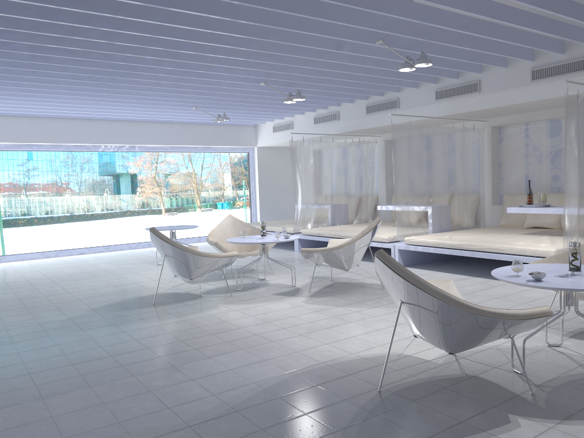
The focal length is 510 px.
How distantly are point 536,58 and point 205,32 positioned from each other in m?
3.86

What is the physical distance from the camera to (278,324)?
406 centimetres

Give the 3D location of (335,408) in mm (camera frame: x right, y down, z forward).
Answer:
(215, 936, 2498)

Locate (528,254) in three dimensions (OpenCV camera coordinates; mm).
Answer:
(2388, 359, 5098)

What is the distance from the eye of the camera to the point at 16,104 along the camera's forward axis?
7500mm

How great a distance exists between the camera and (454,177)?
23.8ft

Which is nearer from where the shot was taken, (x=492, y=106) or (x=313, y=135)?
(x=492, y=106)

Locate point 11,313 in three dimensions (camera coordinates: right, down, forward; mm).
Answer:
(-2658, 898, 4785)

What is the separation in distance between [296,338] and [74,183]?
8542 mm

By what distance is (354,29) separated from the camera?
15.7ft

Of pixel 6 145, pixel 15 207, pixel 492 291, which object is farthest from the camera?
pixel 15 207

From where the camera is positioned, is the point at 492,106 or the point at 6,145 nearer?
the point at 492,106

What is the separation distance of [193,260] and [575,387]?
132 inches

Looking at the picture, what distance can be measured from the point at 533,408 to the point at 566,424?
0.18 m

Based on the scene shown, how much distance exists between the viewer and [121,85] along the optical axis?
262 inches

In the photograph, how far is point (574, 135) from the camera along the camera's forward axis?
472 cm

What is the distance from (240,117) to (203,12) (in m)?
5.78

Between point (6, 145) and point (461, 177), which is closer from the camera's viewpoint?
point (461, 177)

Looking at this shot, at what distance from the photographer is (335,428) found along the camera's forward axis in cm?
229

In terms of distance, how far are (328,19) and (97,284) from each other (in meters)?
4.14

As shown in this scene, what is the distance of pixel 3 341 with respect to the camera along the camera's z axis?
3.88 m

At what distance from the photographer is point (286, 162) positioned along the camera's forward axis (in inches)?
457

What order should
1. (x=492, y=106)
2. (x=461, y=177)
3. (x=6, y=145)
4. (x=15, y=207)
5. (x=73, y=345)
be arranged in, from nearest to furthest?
(x=73, y=345) < (x=492, y=106) < (x=461, y=177) < (x=6, y=145) < (x=15, y=207)
